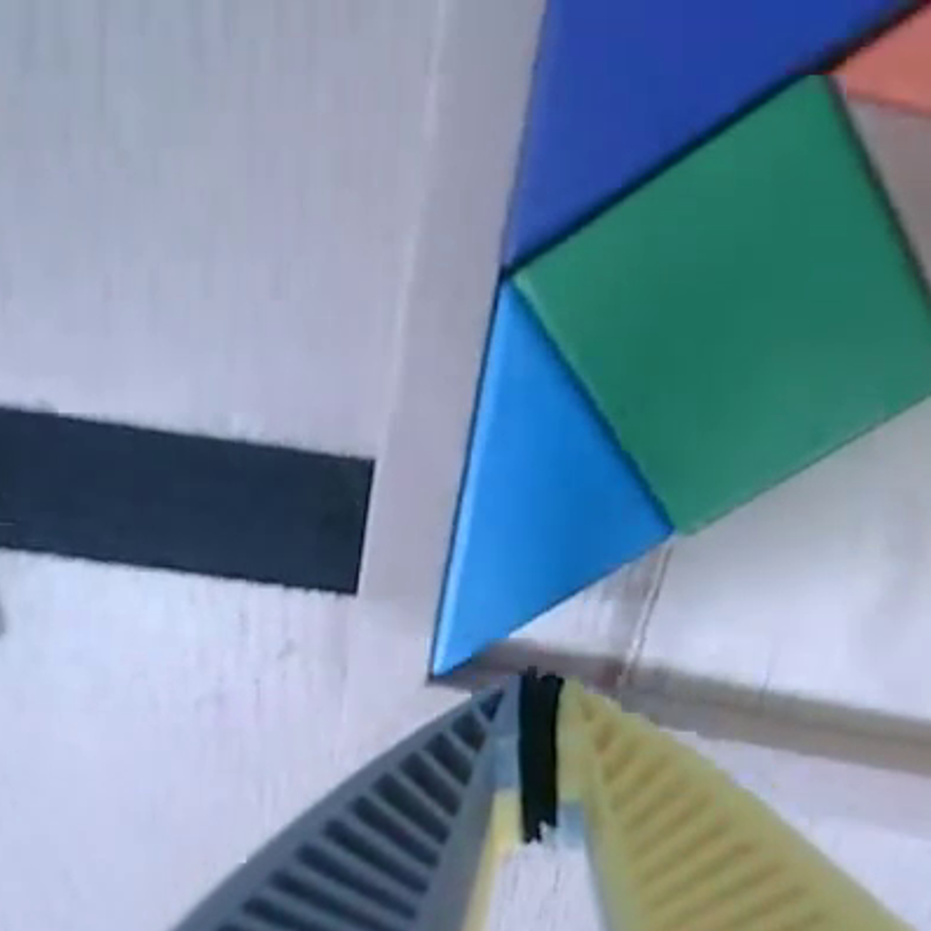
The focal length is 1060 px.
**Question:** width of the green square?
**Answer:** Around 1.4 inches, I'd say.

**Question:** what is distance of the blue triangle at pixel 556,505 to the camera
**Answer:** Close to 4.8 inches.

**Question:** depth of the green square
**Answer:** Depth: 4.4 inches.

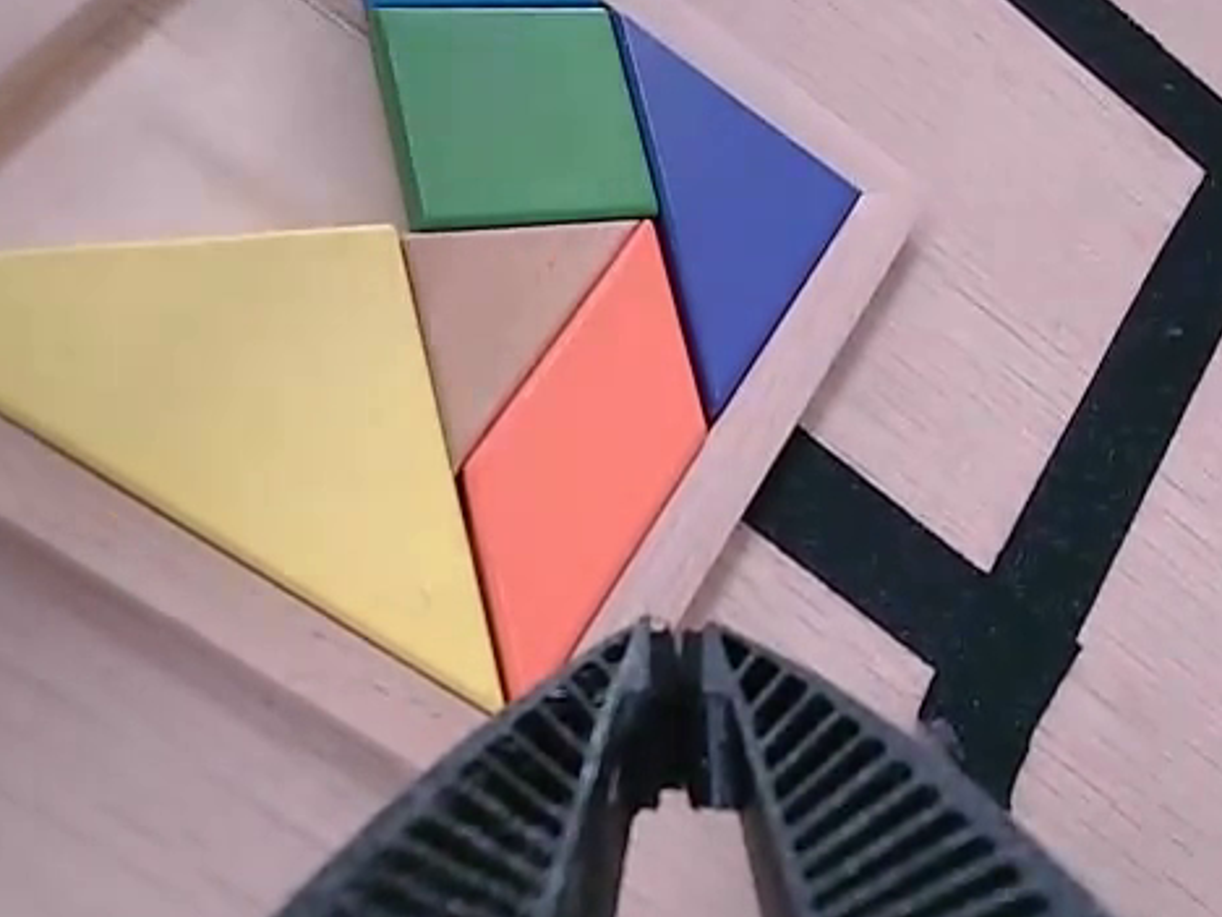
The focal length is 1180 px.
**Question:** what is distance of the yellow triangle at pixel 238,380 to the camera
**Answer:** Close to 6.0 inches.

**Question:** depth of the green square
**Answer:** Depth: 6.9 inches.

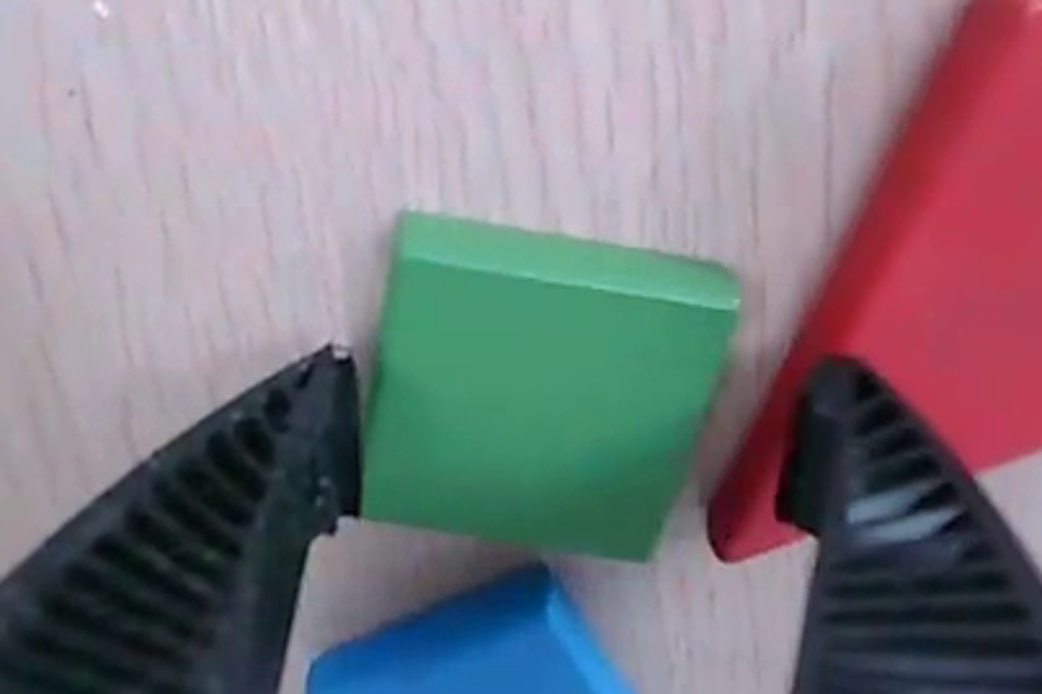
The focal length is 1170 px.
**Question:** what is distance of the small blue triangle to the camera
**Answer:** Close to 5.5 inches.

**Question:** depth of the green square
**Answer:** Depth: 4.9 inches.

